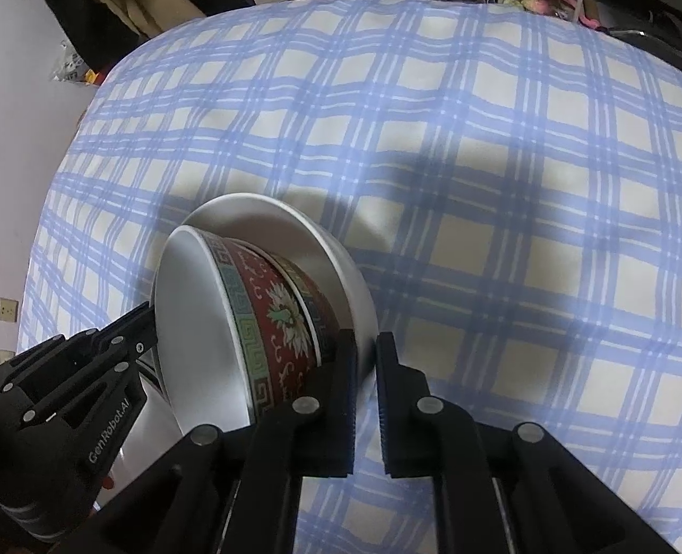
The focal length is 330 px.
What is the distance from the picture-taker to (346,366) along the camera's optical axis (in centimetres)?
10.1

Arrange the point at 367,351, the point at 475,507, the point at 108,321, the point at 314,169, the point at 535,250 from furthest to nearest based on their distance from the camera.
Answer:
the point at 108,321 → the point at 314,169 → the point at 535,250 → the point at 367,351 → the point at 475,507

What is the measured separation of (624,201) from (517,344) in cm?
10.4

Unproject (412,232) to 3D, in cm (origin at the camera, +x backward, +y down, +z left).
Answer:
(-16.4, -2.3, -3.6)

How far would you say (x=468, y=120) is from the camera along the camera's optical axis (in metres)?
0.16

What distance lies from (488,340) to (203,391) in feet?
0.49

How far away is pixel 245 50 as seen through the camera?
0.23 meters

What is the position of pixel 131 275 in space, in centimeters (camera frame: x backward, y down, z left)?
(-22.1, 0.1, 16.6)

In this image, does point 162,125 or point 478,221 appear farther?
point 162,125

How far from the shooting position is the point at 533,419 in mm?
130

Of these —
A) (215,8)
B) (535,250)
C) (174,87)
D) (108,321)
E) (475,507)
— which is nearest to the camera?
(475,507)

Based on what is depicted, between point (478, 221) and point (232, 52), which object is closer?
point (478, 221)

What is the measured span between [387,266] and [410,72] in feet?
0.42

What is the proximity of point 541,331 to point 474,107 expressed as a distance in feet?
0.43

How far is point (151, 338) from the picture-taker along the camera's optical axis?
153mm

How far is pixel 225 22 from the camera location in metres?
0.26

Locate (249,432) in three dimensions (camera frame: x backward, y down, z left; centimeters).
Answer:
(-7.5, 4.0, 2.4)

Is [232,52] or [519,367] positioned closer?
[519,367]

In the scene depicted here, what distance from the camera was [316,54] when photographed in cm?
20.5

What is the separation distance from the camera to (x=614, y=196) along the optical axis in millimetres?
130

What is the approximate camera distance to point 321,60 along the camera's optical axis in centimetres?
20.3

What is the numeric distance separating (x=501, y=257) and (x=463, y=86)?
0.360 feet

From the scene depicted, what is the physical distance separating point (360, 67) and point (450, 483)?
0.756 feet
